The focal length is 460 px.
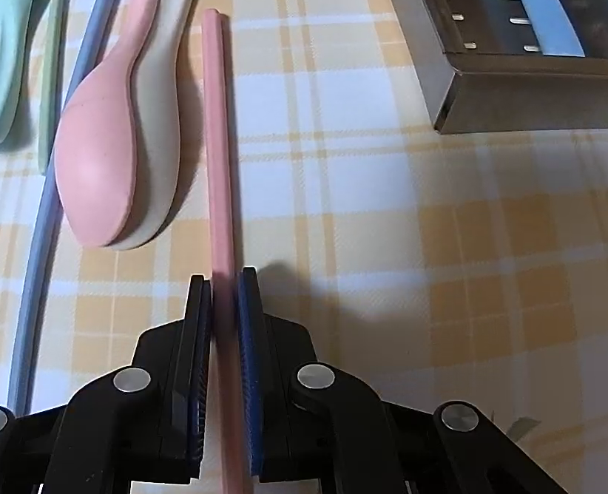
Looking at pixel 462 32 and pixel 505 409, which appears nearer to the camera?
pixel 505 409

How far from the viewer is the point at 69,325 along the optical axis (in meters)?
0.12

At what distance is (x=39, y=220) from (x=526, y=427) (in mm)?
167

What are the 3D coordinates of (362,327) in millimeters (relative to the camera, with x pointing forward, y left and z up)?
(127, -17, -23)

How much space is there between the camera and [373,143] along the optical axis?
14.6 centimetres

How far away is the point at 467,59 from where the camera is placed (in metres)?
0.11

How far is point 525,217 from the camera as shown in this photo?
5.41 inches

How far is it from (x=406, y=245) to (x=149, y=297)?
7.7 centimetres

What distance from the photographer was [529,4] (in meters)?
0.15

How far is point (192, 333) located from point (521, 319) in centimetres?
9.7

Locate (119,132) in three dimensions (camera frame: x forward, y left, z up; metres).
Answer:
(0.127, 0.055, 0.034)

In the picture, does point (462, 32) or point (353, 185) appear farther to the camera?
point (462, 32)

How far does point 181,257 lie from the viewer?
0.436 ft

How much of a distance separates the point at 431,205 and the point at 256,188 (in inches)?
2.17

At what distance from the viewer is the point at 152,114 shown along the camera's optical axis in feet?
0.44

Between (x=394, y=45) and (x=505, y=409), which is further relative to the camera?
(x=394, y=45)

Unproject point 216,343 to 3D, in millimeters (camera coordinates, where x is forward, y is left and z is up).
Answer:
(120, 23, -26)

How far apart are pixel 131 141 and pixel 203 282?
0.166ft

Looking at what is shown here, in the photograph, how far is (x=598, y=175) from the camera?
0.468 feet

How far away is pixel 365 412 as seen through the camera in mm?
71

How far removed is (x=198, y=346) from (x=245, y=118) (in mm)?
88

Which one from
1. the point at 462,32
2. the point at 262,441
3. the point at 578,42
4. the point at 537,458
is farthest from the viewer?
the point at 462,32

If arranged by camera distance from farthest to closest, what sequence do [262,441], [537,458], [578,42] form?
1. [578,42]
2. [537,458]
3. [262,441]
